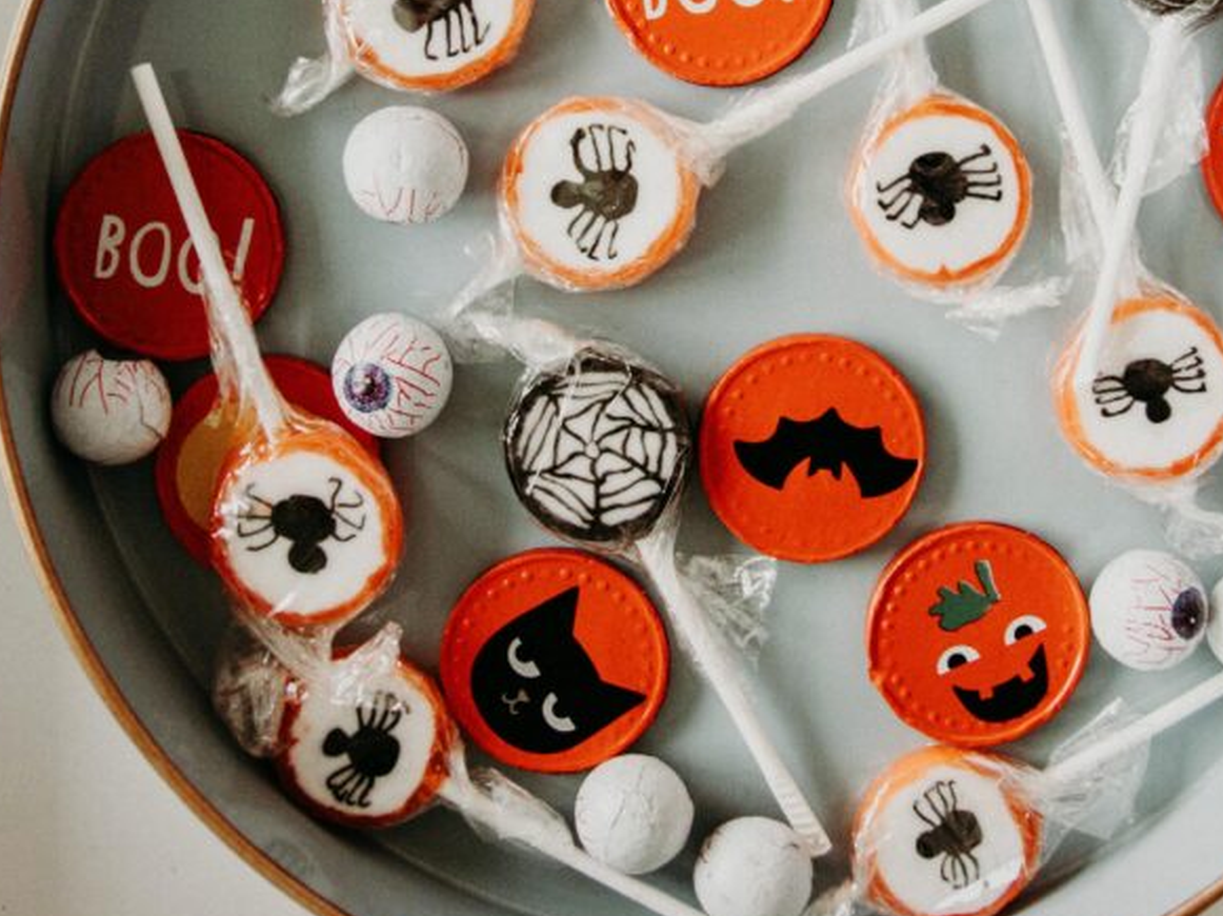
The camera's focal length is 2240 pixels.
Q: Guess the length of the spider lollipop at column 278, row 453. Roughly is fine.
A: approx. 10cm
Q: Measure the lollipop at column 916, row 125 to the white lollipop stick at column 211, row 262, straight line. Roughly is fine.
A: approx. 12cm
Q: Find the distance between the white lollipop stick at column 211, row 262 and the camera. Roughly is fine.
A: approx. 38cm
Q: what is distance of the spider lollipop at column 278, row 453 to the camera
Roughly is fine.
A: approx. 37cm
